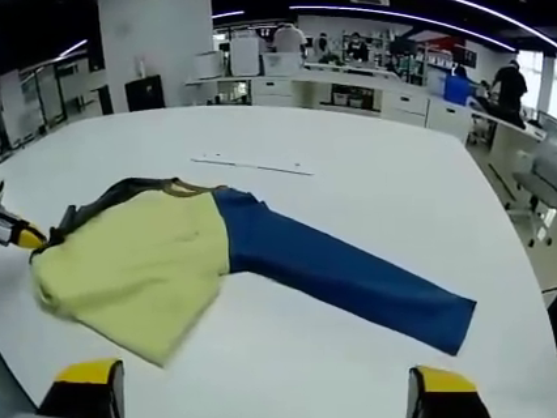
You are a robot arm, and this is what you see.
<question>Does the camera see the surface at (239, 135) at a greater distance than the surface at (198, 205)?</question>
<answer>yes</answer>
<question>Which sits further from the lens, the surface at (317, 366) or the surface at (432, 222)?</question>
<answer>the surface at (432, 222)</answer>
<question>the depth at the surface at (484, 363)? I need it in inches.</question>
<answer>about 7.9 inches</answer>
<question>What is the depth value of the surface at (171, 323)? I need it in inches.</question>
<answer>about 10.1 inches</answer>
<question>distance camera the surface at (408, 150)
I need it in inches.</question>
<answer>about 27.0 inches</answer>
